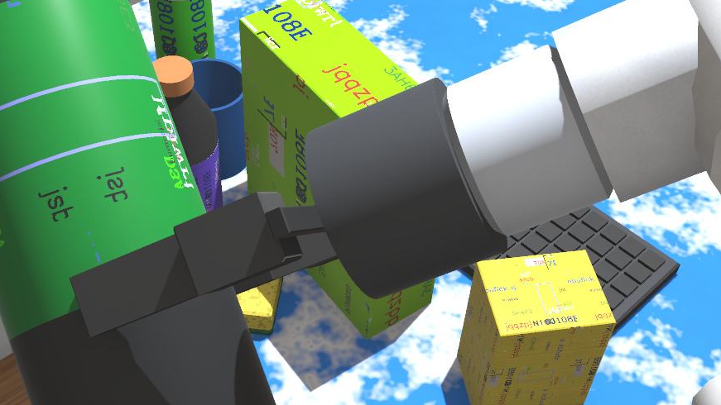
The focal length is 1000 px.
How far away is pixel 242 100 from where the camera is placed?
829 millimetres

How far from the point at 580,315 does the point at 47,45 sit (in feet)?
1.327

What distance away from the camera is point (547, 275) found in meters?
0.672

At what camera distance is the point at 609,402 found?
2.427 feet

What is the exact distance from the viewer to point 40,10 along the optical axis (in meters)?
0.369

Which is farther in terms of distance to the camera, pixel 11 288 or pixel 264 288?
pixel 264 288

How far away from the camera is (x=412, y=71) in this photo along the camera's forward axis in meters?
0.987

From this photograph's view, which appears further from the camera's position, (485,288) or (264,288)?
(264,288)

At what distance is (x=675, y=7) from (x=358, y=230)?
4.91 inches

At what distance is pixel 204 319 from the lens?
1.216 ft

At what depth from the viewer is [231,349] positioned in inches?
14.82

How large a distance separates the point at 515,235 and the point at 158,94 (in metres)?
0.478

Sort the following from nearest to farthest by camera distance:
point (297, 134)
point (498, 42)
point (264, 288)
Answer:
point (297, 134) < point (264, 288) < point (498, 42)

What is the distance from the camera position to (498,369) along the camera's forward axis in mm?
666

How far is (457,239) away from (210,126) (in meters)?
0.428

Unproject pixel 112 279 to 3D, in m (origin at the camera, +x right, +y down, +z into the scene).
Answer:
(-0.084, 0.026, 0.341)

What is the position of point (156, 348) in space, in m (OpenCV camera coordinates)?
(-0.073, 0.052, 0.357)

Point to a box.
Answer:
(534, 333)
